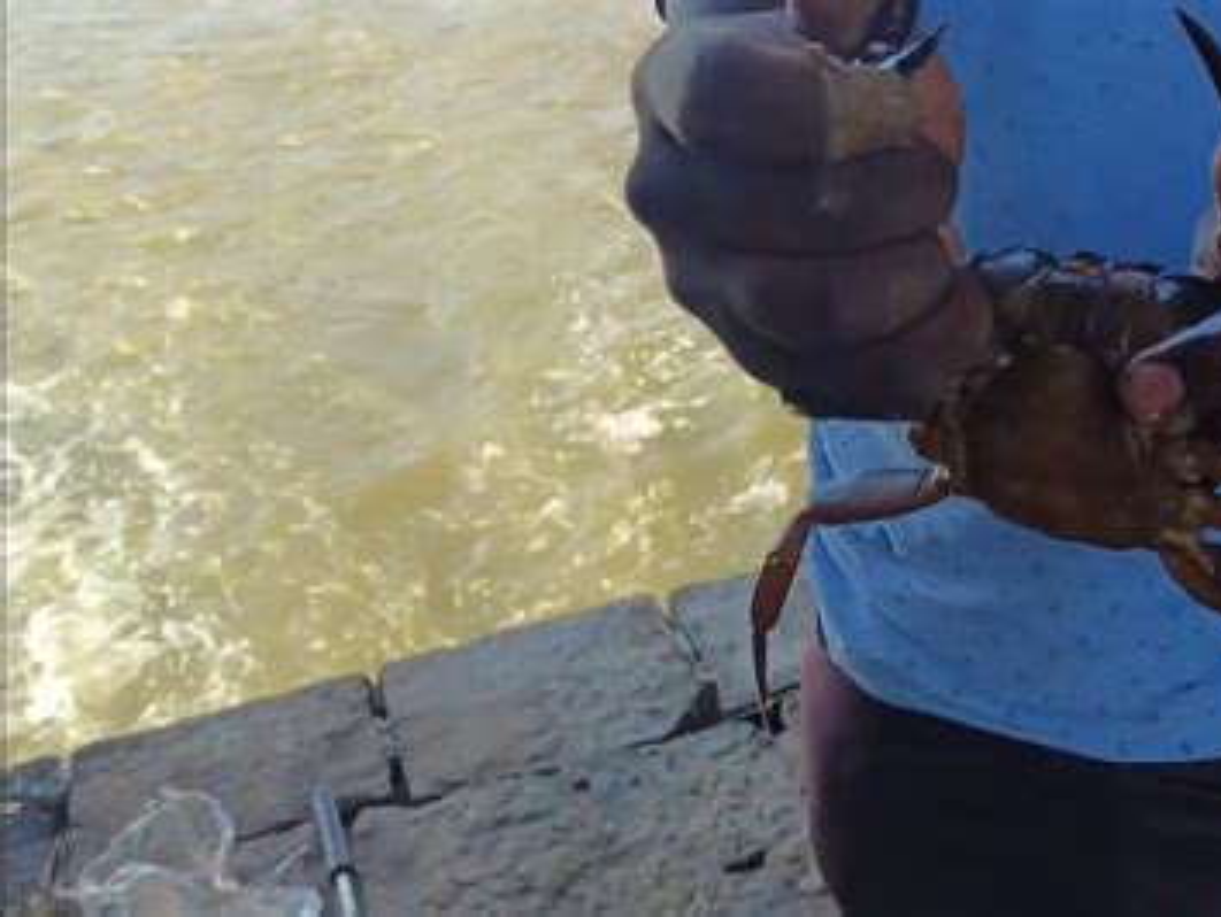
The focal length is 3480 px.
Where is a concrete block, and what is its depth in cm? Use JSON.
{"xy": [232, 763], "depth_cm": 384.5}
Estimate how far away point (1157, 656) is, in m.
2.04
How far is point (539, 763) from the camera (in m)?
3.78
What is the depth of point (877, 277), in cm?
167.7
